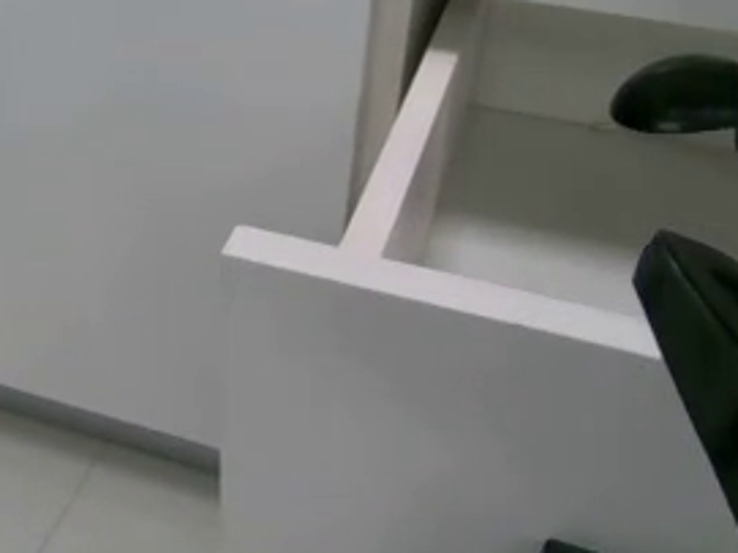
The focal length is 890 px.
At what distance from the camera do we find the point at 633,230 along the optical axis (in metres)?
0.624

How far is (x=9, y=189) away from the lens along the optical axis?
606 millimetres

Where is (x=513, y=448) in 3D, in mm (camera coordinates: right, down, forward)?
(49, 61, 325)

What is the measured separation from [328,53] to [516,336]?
26.2 cm

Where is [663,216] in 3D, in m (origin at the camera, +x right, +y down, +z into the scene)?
(0.192, -0.039, 0.637)

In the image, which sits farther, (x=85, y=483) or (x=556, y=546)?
(x=85, y=483)

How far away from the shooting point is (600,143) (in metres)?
0.689

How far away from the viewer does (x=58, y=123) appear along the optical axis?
56.5cm

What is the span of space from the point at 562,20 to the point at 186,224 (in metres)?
0.301

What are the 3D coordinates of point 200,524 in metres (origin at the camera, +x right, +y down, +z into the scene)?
(-0.149, 0.216, 0.757)

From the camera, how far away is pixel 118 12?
512 mm

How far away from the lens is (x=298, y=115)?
528 millimetres

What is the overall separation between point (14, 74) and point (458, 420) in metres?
0.389

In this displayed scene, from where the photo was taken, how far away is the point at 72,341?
0.681 m

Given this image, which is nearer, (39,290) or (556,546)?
(556,546)

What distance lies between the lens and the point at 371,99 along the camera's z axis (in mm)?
520

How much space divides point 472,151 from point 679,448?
0.385 metres

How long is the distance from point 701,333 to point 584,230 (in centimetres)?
50.4

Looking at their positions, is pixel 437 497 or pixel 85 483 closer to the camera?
pixel 437 497

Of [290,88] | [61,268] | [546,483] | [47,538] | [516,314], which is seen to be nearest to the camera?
[516,314]

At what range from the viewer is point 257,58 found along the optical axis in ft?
1.681

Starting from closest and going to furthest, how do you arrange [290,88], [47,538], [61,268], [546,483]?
[546,483] < [290,88] < [61,268] < [47,538]

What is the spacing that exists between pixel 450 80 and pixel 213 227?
0.195m
